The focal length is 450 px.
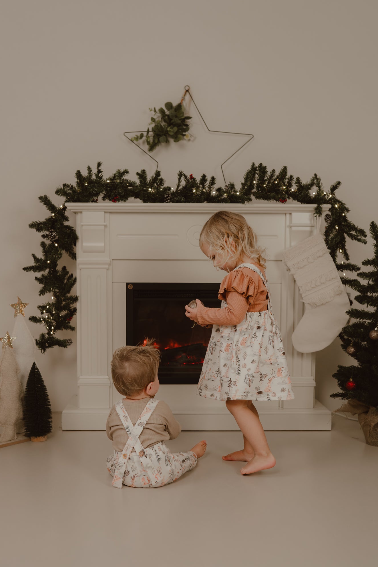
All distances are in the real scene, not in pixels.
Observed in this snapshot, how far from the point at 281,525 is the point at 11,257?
2323 mm

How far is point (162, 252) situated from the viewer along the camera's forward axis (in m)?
2.70

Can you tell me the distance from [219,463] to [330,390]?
1243mm

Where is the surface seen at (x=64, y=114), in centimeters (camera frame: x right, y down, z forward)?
(-82, -112, 299)

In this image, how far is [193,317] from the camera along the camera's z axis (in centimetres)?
212

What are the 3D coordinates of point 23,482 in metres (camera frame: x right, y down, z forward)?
(-0.74, 0.89, 2.04)

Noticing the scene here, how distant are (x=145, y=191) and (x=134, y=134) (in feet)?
1.94

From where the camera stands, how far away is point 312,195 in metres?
2.74

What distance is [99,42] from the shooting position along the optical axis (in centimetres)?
296

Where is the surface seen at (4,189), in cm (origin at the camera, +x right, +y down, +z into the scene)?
(-123, -62, 301)

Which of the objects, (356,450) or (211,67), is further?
(211,67)

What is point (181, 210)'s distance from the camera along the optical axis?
2.64 meters

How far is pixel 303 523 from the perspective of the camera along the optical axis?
170 cm

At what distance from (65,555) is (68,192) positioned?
1889 mm

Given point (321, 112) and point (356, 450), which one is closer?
point (356, 450)

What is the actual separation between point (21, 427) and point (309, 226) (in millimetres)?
2040

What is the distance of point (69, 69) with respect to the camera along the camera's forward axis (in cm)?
297

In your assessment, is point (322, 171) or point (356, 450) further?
point (322, 171)

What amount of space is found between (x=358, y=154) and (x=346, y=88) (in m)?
0.45

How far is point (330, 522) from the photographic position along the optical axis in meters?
1.72

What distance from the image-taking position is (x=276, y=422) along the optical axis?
2731 mm
